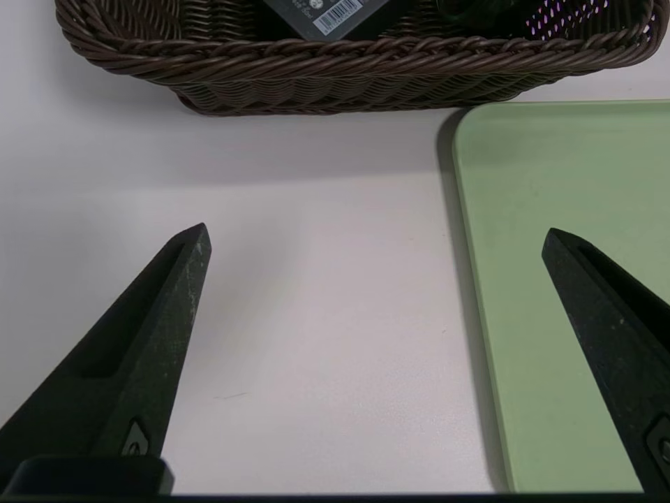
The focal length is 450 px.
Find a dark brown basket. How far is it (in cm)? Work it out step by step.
Pixel: (356, 67)
Opposite edges: (85, 57), (648, 57)
Apparent size = 648 − 85 = 563 px
Physical size ≈ 27.0 cm
Distance from the camera = focal length × physical size ÷ apparent size = 450 × 27.0 ÷ 563 = 21.6 cm
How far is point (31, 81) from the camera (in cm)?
28.9
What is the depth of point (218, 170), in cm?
28.7
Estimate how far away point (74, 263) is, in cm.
26.1
